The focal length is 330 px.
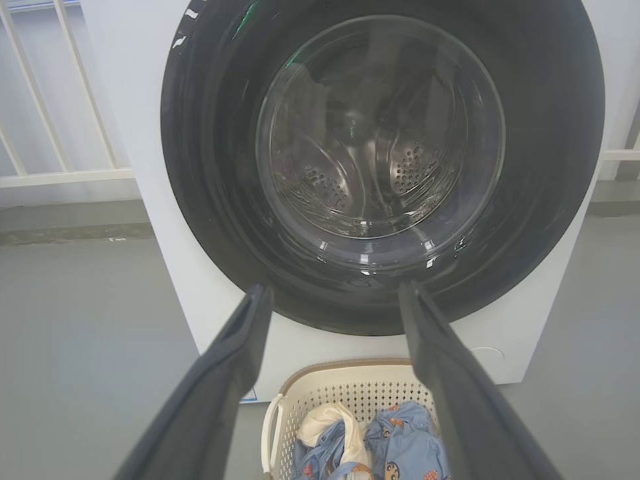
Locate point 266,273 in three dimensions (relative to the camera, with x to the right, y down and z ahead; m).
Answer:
(-0.071, 0.044, 0.442)

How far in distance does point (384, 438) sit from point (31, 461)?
591mm

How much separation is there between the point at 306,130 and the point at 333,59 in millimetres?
92

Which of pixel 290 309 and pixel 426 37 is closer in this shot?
pixel 426 37

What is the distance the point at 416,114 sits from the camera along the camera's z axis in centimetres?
40.2

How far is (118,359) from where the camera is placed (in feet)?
2.474

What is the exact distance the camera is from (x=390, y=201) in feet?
1.548

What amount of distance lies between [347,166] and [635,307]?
2.794 ft

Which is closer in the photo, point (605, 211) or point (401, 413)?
point (401, 413)

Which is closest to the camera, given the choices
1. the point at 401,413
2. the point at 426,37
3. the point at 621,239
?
the point at 426,37

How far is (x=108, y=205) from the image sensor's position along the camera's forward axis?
1.288m

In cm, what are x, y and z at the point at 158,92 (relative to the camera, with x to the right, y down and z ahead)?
(-17.1, -15.6, 35.6)

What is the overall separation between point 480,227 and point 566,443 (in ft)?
1.349

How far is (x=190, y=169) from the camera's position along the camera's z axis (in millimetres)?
378

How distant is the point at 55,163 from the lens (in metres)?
1.143

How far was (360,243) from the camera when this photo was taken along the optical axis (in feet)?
1.593

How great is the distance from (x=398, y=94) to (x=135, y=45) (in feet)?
0.933

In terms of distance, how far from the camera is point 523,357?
564mm

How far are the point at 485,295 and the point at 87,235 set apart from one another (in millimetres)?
1288

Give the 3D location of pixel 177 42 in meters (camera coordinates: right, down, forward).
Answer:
(-0.139, -0.191, 0.322)

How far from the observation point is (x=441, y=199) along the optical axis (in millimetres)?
454

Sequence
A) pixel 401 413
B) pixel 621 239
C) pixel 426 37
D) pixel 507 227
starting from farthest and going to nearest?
pixel 621 239, pixel 401 413, pixel 507 227, pixel 426 37

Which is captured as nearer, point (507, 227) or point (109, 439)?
point (507, 227)
